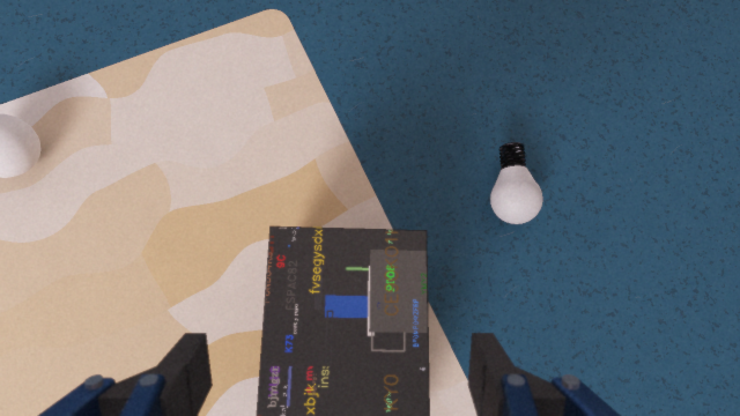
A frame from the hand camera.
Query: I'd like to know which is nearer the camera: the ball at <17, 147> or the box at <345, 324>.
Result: The box
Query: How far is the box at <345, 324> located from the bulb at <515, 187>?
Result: 143 mm
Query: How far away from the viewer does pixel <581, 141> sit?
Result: 341 mm
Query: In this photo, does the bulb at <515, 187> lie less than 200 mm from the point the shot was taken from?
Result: Nope
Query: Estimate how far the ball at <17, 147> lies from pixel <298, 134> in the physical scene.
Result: 170 mm
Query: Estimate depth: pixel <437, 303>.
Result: 305 mm
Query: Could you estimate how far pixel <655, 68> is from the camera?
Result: 360 mm
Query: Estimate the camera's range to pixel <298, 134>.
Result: 329 mm
